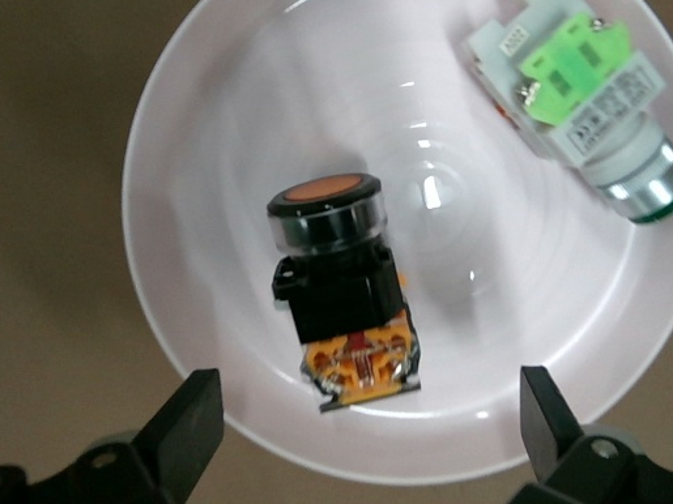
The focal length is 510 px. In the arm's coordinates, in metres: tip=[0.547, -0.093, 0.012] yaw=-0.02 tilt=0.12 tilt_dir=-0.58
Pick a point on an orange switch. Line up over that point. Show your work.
Orange switch: pixel (339, 276)
Spot straight below the gripper: (370, 376)
Error right in the image ≈ -0.009 m
Error up in the image ≈ 0.038 m
Image right, in the arm's axes = (cos(yaw), sin(yaw)) = (cos(-0.02), sin(-0.02)) = (1.000, -0.020)
Image up, in the arm's axes = (-sin(yaw), cos(yaw)) = (0.020, 1.000)
Move = error right * image right + error up * image up = -0.009 * (1.000, -0.020) + 0.038 * (0.020, 1.000) = (-0.008, 0.038) m
Target = tip + move = (0.547, -0.093) + (-0.008, 0.038) = (0.539, -0.055) m
Length of the move = sqrt((-0.008)^2 + 0.038^2) = 0.039 m
Lined up before moving (within 0.02 m)? 0.039 >= 0.02, so no
